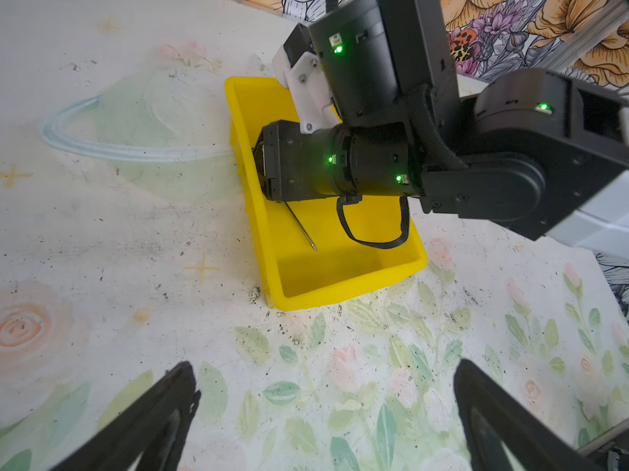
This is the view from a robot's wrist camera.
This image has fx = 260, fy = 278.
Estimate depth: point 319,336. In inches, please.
Roughly 11.8 inches.
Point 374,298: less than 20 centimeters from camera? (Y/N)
N
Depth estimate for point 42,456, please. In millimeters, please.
The depth is 207 millimeters.
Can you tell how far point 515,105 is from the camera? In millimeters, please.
Estimated at 127 millimeters.
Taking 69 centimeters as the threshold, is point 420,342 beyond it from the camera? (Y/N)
N
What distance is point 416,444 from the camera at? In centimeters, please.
That's 29.5 centimeters.
